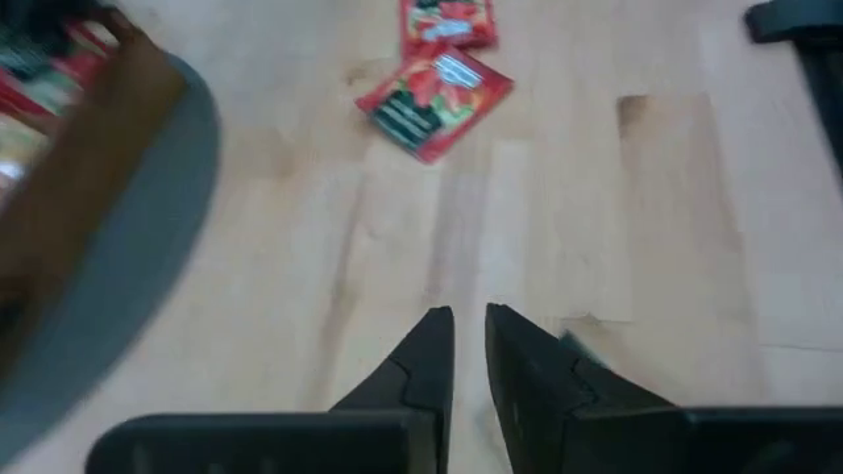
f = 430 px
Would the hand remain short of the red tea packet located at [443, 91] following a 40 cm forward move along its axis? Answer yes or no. no
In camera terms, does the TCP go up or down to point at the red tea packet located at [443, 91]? up
